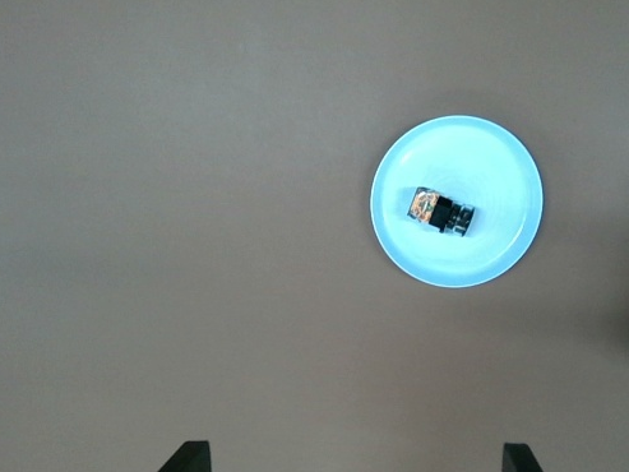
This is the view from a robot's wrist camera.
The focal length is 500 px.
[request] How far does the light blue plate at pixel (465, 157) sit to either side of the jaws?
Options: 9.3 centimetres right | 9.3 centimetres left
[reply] 9.3 centimetres right
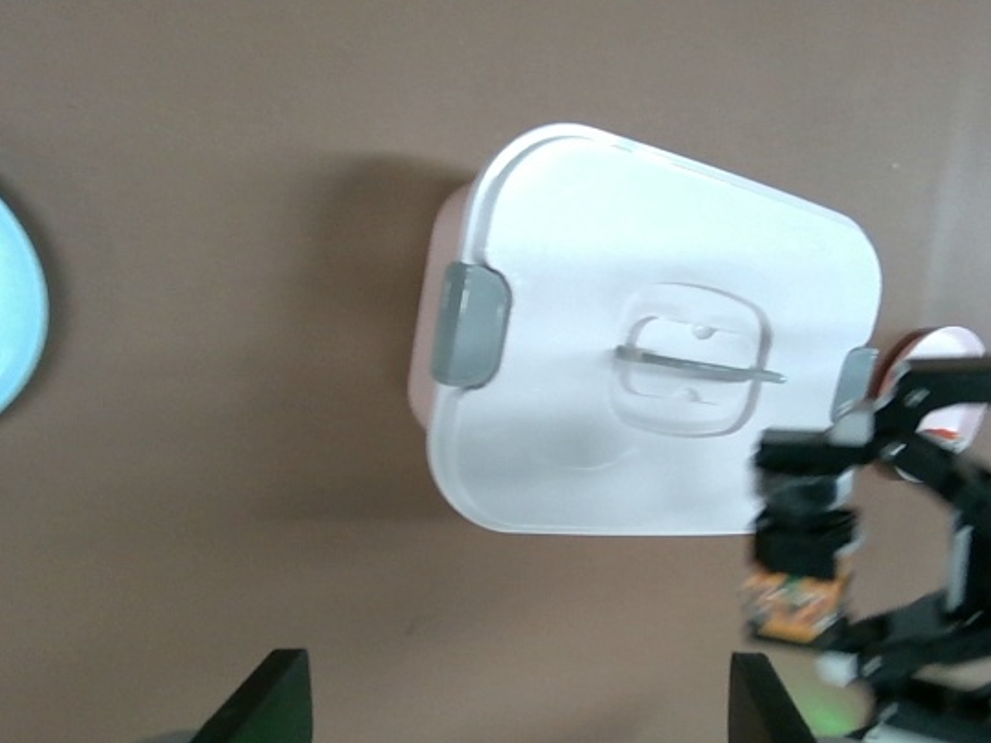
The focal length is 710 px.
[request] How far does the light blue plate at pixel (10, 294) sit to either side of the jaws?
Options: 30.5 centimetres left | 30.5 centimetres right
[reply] 30.5 centimetres left
